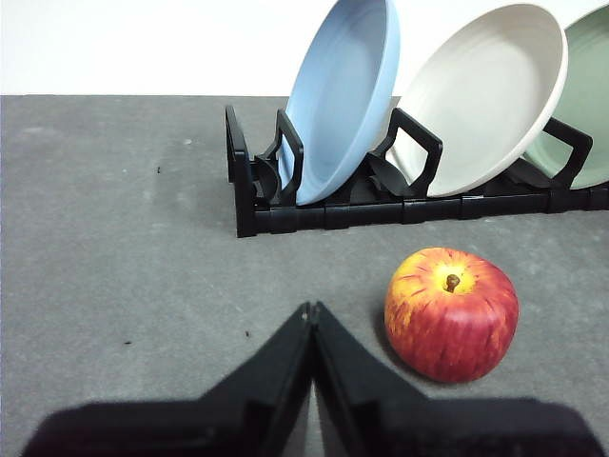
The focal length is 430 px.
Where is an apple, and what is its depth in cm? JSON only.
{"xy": [452, 315], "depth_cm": 22.6}
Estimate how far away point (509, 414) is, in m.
0.05
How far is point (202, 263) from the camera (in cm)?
33.9
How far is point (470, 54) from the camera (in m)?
0.47
